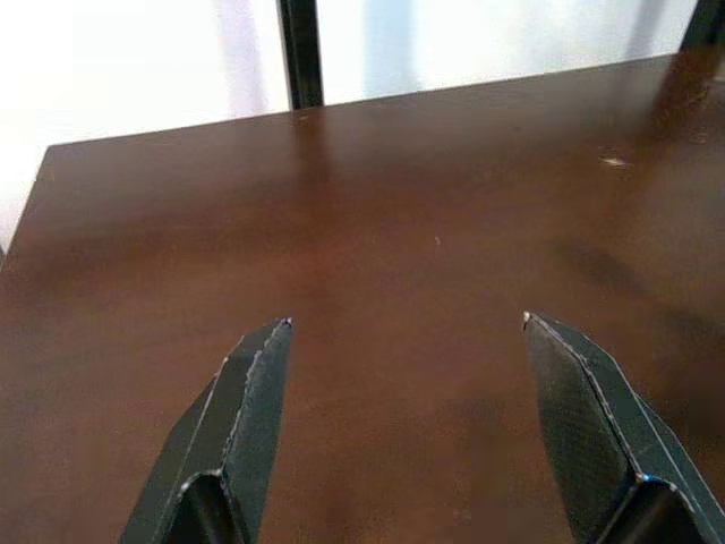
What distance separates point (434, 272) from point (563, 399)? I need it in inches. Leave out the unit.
9.6
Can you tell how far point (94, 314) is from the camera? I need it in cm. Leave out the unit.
29.7
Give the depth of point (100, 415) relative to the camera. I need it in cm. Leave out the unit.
23.8
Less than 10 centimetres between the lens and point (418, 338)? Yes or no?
No.
